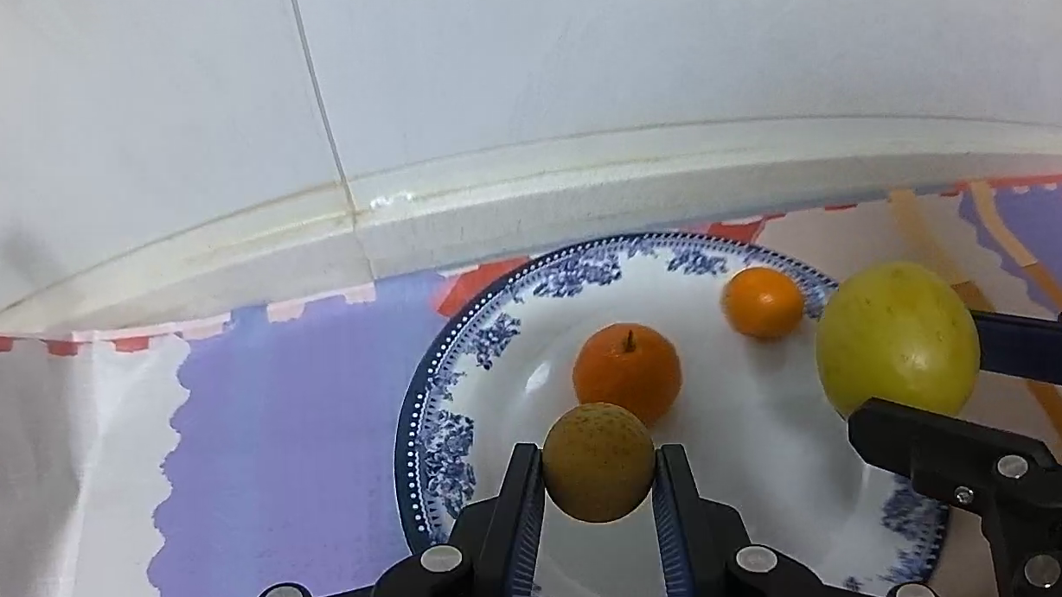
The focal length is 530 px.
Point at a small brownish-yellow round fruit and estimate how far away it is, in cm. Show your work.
Pixel: (598, 462)
Edges: (598, 403), (598, 523)
Span in the image = 523 − 403 = 120 px
Actual span ≈ 2.6 cm
Distance = focal length × actual span ÷ span in the image = 530 × 2.6 ÷ 120 = 11.5 cm
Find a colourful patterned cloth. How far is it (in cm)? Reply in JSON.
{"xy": [257, 429], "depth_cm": 20.5}
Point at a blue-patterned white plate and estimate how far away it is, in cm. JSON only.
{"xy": [430, 429], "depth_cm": 19.6}
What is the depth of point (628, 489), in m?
0.108
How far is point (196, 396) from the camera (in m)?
0.215
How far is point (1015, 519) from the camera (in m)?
0.072
